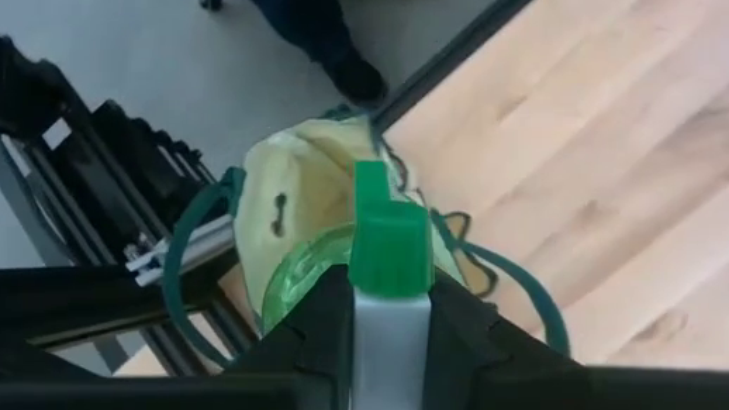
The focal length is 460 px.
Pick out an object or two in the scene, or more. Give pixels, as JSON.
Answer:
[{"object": "beige gardening bag", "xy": [284, 188]}]

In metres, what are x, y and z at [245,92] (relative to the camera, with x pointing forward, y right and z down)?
(1.286, -0.343, -0.323)

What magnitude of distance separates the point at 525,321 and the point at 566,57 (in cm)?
21.3

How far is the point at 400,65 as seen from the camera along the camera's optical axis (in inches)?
48.64

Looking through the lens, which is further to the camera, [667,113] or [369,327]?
[667,113]

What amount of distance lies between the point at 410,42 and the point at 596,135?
95.4cm

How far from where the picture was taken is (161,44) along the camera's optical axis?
134.3cm

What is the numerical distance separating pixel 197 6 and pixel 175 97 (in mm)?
290

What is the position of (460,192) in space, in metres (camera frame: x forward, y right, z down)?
(0.375, 0.077, -0.010)

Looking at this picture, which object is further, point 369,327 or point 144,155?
point 144,155

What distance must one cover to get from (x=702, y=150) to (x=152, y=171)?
0.461 meters

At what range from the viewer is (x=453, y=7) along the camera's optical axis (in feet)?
4.046

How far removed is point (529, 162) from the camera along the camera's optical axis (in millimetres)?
370

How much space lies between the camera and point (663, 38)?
0.368m

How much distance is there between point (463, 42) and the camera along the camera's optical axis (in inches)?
15.36

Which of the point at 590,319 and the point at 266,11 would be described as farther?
the point at 266,11

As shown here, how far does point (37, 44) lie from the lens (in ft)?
4.611

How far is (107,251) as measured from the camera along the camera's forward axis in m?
0.391
